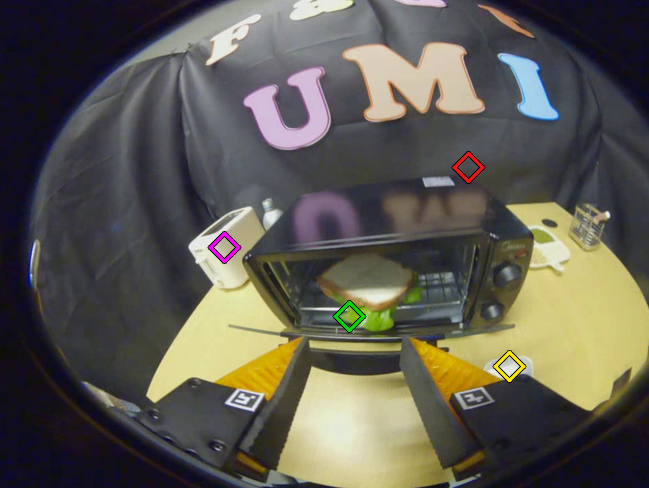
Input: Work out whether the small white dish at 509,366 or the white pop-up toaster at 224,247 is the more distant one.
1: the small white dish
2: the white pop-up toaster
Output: 2
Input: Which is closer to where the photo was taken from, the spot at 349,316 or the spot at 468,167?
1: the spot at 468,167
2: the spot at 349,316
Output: 2
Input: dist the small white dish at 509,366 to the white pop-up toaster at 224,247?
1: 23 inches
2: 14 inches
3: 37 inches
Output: 1
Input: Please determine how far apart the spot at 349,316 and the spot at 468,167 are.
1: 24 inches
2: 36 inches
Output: 1
